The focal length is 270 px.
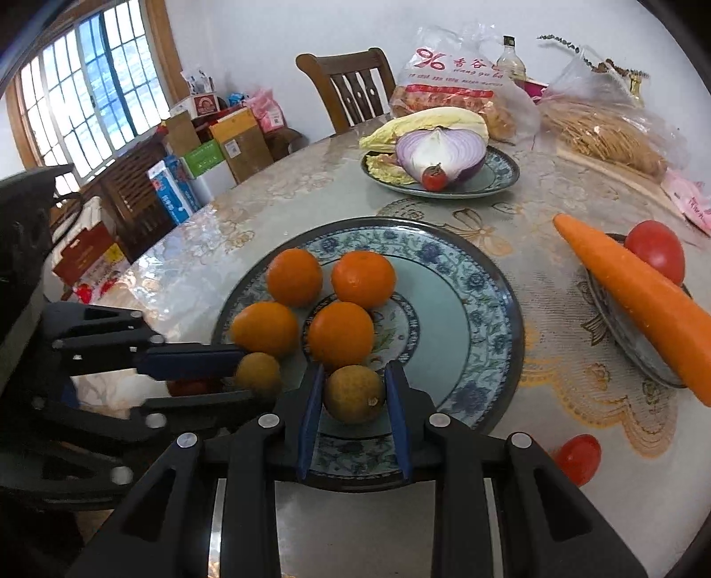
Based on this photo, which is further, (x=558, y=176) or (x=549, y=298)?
(x=558, y=176)

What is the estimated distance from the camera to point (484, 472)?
0.201ft

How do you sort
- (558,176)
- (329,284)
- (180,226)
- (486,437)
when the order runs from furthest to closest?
(180,226) > (558,176) > (329,284) > (486,437)

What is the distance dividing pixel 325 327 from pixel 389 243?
0.299 feet

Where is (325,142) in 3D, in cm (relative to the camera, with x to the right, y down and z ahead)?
(-5.4, -27.2, 41.7)

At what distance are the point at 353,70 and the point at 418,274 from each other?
806mm

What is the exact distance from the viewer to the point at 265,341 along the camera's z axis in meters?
0.13

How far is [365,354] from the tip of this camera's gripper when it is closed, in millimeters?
10

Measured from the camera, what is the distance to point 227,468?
0.200ft

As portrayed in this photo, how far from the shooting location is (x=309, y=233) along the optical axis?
0.20m

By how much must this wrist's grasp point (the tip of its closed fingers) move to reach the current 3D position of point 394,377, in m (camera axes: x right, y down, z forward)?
(0.014, -0.005, -0.025)

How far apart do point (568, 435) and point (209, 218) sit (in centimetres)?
40.0

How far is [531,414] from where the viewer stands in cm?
10.9

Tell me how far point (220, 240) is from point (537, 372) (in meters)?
0.30

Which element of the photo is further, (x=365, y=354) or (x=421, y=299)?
(x=421, y=299)

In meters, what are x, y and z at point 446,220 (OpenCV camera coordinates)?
(0.077, -0.067, 0.218)

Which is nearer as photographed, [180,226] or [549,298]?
[549,298]

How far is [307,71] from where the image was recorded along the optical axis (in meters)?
0.50

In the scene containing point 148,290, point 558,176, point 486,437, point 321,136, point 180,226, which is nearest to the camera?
point 486,437

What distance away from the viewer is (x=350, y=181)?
0.29 metres

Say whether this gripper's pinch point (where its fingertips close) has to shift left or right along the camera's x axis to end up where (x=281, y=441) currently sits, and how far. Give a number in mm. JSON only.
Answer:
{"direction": "left", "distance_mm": 23}

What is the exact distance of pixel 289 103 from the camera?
1.28 meters

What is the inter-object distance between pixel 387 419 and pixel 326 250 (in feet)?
0.42

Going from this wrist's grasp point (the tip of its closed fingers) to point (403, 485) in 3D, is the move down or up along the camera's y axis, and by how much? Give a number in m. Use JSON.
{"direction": "down", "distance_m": 0.035}

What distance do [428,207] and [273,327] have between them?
0.578 ft

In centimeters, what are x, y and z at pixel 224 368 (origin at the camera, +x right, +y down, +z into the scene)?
(-6.7, 3.5, 12.4)

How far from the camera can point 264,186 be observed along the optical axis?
33.1cm
